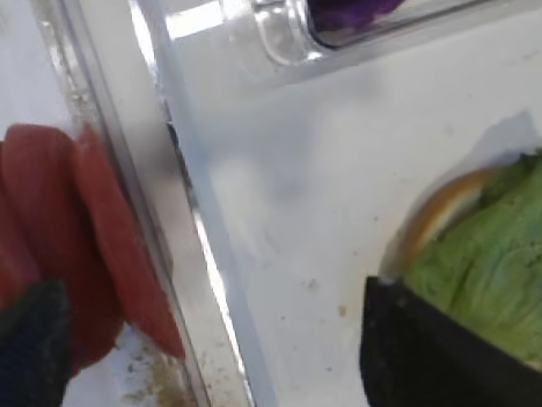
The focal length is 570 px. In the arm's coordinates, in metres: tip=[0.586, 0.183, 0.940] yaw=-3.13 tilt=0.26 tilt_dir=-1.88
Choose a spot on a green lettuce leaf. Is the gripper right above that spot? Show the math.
Green lettuce leaf: pixel (503, 271)
Going straight down, the gripper lands at: (190, 222)
Error right in the picture ≈ 0.113 m
Error up in the picture ≈ -0.015 m
Picture right, in the arm's axes = (cos(yaw), sin(yaw)) = (cos(-3.13), sin(-3.13)) = (-1.000, -0.012)
Picture up, in the arm's axes = (-sin(yaw), cos(yaw)) = (0.012, -1.000)
Move = error right × picture right + error up × picture up = 0.113 × (-1.000, -0.012) + (-0.015) × (0.012, -1.000) = (-0.113, 0.014) m
Target = tip + move = (0.586, 0.183) + (-0.113, 0.014) = (0.473, 0.197) m
Length of the move = √((-0.113)² + 0.014²) = 0.114 m
Lined up (within 0.02 m)? 0.114 ≥ 0.02, so no
